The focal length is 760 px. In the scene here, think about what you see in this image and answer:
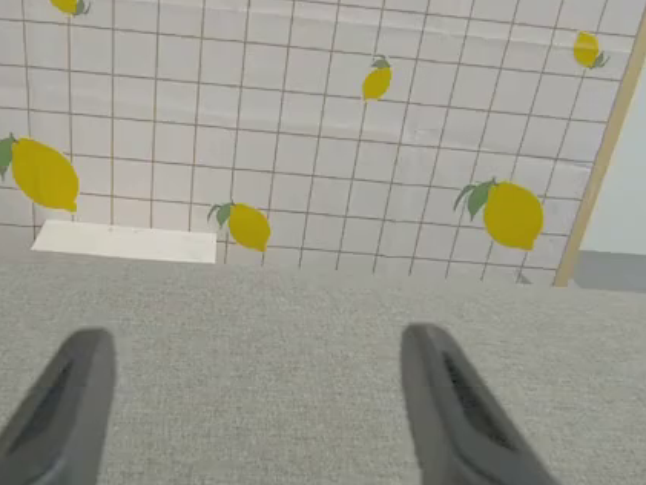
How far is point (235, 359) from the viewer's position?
0.35 m

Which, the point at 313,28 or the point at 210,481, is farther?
the point at 313,28

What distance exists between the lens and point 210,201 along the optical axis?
939mm

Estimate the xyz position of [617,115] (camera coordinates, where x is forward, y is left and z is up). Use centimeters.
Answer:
(94.7, -34.3, 14.8)

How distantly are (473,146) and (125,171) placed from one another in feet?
1.39

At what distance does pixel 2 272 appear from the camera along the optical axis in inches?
15.67

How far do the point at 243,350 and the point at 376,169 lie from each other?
61.7 cm

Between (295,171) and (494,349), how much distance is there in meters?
0.58

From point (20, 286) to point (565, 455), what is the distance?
0.914 feet

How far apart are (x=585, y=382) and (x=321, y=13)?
0.60 m

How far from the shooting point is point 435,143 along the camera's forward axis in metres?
0.94

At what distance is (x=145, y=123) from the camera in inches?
34.82

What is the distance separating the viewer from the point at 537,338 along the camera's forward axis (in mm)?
402

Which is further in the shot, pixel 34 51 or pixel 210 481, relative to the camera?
pixel 34 51

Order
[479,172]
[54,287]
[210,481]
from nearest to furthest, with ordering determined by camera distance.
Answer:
[210,481], [54,287], [479,172]

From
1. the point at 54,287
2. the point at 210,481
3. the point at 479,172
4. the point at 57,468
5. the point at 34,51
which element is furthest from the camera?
the point at 479,172

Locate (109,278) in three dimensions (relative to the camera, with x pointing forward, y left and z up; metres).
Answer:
(0.405, 0.118, -0.019)

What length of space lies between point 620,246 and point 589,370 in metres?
0.93

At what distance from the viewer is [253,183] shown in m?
0.94

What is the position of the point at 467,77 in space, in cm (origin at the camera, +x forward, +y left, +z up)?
(90.9, -16.2, 18.9)

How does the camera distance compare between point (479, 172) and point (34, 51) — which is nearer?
point (34, 51)

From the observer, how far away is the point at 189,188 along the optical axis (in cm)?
92.7

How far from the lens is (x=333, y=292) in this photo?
0.42 metres
